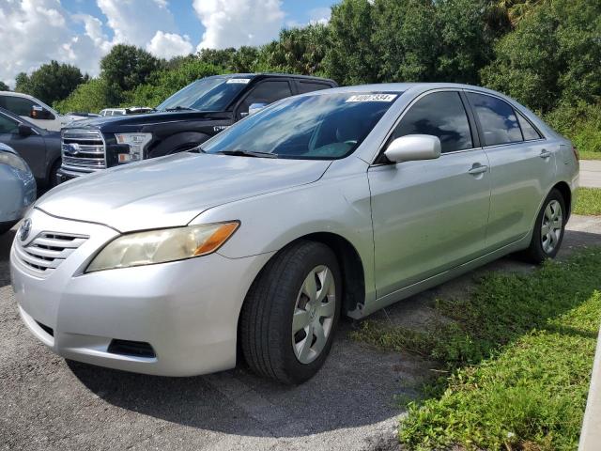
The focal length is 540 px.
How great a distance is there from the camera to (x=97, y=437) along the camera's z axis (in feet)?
7.66

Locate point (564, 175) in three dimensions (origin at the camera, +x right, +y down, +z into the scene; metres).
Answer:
(2.42, -0.46, 4.96)

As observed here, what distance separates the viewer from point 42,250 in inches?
100

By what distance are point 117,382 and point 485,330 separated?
2.18 m

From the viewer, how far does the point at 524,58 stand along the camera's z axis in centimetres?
2398

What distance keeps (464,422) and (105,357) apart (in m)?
1.58

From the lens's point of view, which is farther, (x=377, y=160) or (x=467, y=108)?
(x=467, y=108)

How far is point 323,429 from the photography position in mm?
2393

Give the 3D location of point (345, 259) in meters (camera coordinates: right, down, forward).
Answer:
(0.25, 0.19, 3.00)

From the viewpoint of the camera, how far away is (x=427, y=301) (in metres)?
3.96

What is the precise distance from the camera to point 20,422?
7.98ft

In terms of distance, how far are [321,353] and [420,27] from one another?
29.2 m

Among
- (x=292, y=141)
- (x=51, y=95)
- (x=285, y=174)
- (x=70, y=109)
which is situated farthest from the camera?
(x=51, y=95)

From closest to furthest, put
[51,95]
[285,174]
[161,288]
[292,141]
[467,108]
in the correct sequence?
[161,288] < [285,174] < [292,141] < [467,108] < [51,95]

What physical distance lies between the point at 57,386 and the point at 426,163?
247 cm

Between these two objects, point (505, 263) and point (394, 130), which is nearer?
point (394, 130)

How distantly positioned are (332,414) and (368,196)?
3.82 feet

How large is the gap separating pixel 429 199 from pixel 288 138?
0.97 m

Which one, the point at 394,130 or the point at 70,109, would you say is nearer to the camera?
the point at 394,130

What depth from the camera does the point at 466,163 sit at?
3750mm

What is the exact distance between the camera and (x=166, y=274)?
224 cm

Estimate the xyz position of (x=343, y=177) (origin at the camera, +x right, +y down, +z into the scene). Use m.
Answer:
(0.23, -0.26, 2.94)

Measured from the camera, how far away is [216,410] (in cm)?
255
